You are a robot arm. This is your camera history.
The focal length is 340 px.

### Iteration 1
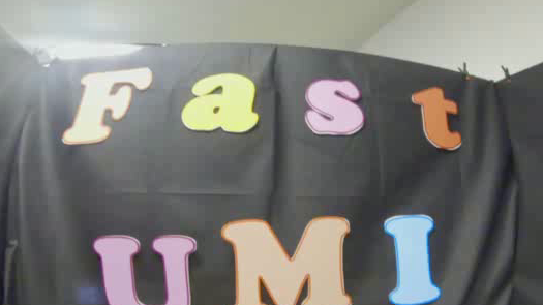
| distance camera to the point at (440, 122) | 109 centimeters |
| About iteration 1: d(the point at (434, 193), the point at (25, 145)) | 143 centimeters |

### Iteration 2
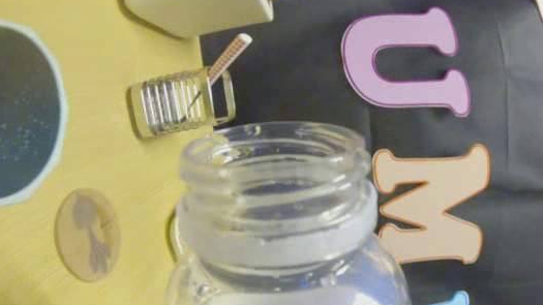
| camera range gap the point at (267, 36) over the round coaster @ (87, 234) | 54 centimeters |
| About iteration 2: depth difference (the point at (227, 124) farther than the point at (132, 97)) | 44 centimeters |
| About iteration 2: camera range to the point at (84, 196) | 26 centimeters |
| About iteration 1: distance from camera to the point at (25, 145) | 102 centimeters |
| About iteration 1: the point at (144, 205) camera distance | 94 centimeters |
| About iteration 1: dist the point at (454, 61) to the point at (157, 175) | 138 centimeters |
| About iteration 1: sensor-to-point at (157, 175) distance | 98 centimeters |
